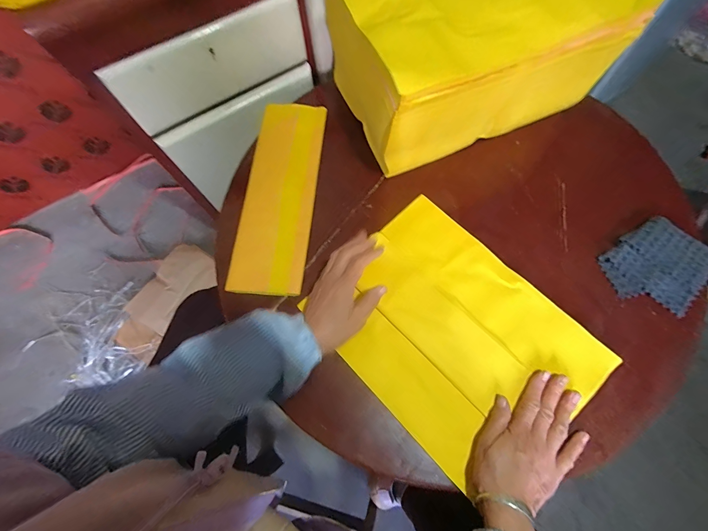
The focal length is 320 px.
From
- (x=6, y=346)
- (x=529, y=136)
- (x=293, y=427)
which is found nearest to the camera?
(x=529, y=136)

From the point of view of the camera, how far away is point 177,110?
590mm

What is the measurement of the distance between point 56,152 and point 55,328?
22.25 inches

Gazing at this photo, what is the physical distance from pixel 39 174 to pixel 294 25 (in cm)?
104.8

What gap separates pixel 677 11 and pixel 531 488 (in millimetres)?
1469

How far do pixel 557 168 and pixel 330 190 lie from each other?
1.263 ft

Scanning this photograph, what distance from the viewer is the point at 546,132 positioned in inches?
22.17

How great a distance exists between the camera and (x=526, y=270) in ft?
1.668

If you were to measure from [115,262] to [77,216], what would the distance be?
0.955ft

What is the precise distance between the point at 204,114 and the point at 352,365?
0.545m

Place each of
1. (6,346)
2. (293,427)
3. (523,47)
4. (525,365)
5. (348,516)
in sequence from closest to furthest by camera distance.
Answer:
(523,47)
(525,365)
(348,516)
(293,427)
(6,346)

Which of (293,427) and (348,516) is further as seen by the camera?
(293,427)

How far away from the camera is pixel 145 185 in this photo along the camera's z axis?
1.159 meters

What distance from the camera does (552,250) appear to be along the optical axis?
504 mm

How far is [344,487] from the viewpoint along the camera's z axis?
2.635ft

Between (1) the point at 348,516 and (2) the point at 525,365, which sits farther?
(1) the point at 348,516

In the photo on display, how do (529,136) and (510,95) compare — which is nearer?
(510,95)

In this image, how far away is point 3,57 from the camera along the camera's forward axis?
30.98 inches

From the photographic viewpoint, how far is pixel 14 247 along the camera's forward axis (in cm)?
110.1

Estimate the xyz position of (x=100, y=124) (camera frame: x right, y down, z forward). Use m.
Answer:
(-0.828, -0.460, 1.055)

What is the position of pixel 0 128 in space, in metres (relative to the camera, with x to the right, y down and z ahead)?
(-1.003, -0.389, 0.919)

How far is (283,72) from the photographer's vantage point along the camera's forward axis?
25.23 inches

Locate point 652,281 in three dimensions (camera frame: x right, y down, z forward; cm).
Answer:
(43.6, 2.4, 47.2)
